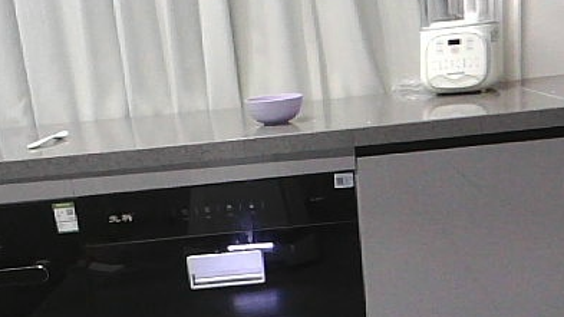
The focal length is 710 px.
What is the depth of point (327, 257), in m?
1.480
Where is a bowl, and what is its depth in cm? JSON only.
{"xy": [273, 109], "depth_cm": 157.9}
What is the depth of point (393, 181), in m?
1.422
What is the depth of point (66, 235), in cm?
145.4
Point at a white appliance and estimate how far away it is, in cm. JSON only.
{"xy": [457, 62], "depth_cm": 170.5}
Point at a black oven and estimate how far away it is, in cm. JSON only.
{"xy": [224, 278], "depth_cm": 149.3}
